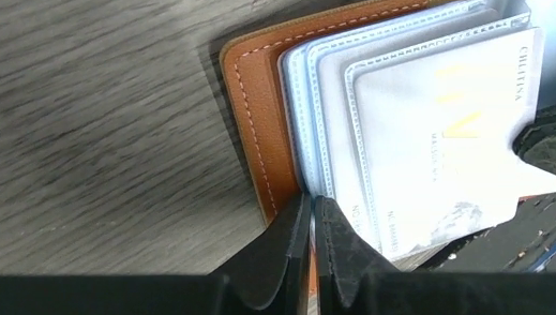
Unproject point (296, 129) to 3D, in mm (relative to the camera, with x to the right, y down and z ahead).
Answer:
(5, -8, 128)

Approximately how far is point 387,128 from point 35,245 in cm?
9.6

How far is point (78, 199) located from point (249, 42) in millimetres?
57

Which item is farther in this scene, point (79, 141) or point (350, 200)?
point (350, 200)

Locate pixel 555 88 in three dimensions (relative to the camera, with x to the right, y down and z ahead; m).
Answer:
(0.091, -0.023, 0.144)

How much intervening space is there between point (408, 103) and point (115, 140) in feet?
0.256

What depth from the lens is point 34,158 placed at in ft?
0.358

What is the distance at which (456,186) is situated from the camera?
15.2 centimetres

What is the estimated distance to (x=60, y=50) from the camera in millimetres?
102

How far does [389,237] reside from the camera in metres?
0.161

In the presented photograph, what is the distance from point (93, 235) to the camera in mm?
124

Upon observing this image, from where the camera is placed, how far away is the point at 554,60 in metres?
0.137

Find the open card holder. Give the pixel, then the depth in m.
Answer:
(250, 104), 0.123 m

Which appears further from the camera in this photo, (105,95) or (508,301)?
(105,95)

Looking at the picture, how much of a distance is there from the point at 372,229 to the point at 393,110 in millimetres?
47

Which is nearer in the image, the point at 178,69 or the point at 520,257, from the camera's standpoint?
the point at 178,69

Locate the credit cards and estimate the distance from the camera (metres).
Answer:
[442,147], 0.140 metres

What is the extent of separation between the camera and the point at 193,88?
120 millimetres

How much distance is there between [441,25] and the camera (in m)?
0.120
